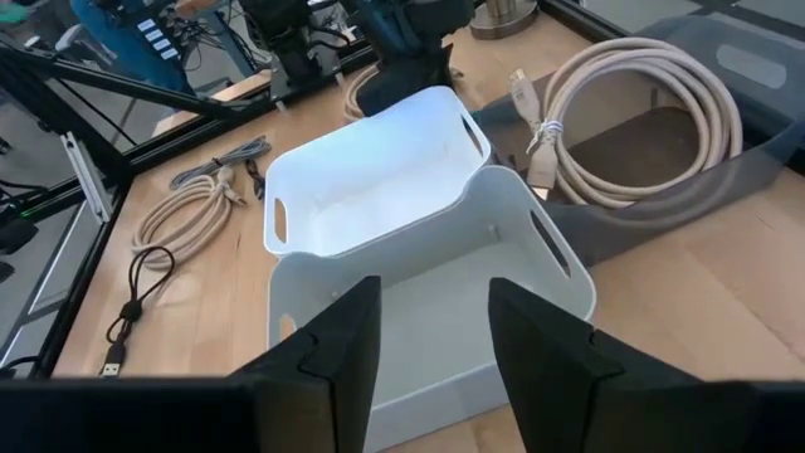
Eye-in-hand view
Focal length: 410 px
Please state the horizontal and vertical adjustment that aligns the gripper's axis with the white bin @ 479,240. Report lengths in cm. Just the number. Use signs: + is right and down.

+5.4, +7.6

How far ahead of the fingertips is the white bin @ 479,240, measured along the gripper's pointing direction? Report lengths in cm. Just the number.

22.0

